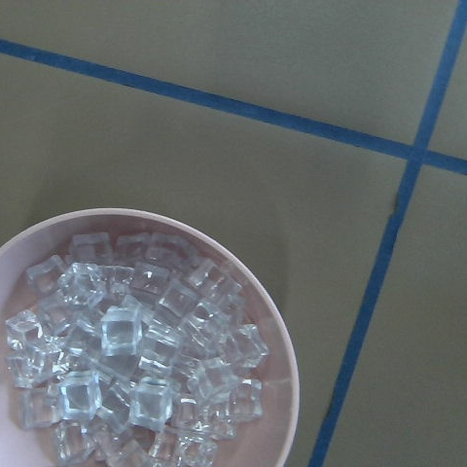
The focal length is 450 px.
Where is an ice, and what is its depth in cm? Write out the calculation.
Pixel: (42, 276)
Edges: (29, 285), (65, 268)
Size in pixels = √((65 − 29)² + (285 − 268)²) = 40 px
Physical size ≈ 2.7 cm
Distance = focal length × physical size / size in pixels = 450 × 2.7 / 40 = 30.4 cm
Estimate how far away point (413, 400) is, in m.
0.328
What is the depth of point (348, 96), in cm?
31.9
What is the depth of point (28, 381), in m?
0.306
